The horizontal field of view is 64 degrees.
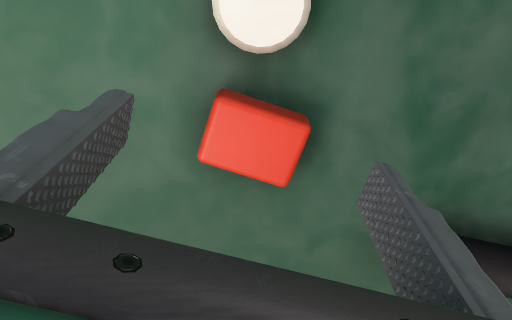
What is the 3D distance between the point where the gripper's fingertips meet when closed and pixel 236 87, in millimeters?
56

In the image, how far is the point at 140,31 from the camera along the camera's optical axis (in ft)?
0.707

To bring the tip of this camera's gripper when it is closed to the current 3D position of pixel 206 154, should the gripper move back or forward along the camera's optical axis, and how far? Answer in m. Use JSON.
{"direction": "forward", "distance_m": 0.034}

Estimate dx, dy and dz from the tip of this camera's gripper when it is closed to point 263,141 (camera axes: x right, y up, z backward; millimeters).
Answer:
(6, 6, -31)

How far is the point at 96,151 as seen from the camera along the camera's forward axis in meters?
0.141

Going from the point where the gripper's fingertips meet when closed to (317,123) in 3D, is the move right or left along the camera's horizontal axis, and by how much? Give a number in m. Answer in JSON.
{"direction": "right", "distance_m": 0.038}

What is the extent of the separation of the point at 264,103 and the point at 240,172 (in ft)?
0.132

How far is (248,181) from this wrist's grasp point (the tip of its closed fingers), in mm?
67

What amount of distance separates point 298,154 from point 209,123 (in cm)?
5.0

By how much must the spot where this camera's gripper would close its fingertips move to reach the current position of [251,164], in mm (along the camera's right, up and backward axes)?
(0, -6, -36)

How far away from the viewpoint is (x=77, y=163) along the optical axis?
125 millimetres

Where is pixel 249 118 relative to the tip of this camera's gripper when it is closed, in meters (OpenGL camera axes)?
(-0.001, 0.018, -0.026)

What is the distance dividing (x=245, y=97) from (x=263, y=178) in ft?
0.149

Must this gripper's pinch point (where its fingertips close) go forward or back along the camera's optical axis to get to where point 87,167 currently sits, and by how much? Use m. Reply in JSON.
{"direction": "back", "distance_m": 0.051}

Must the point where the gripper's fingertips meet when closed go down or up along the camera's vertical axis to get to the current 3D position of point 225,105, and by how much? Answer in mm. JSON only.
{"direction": "up", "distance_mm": 24}

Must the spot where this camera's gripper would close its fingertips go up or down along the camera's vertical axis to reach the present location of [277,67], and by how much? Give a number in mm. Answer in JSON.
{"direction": "up", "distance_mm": 47}

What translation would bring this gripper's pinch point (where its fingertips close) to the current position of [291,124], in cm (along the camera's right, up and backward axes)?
(2.1, 1.5, -2.8)

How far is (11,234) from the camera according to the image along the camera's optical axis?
6.5cm

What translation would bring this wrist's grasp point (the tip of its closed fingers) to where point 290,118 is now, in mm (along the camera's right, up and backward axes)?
(20, 18, -29)

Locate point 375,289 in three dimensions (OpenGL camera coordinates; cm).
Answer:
(8.3, -9.0, -28.4)
